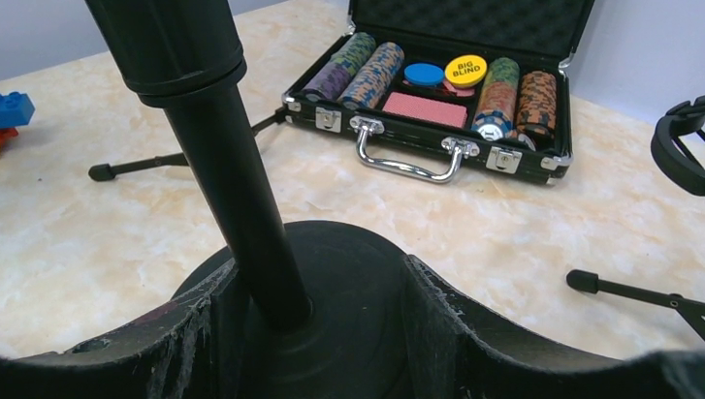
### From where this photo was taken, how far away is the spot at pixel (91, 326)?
Approximately 28.3 centimetres.

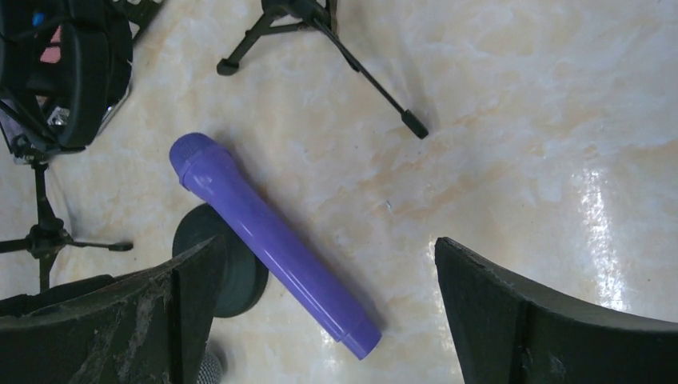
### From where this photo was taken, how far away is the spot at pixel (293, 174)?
Approximately 29.4 centimetres.

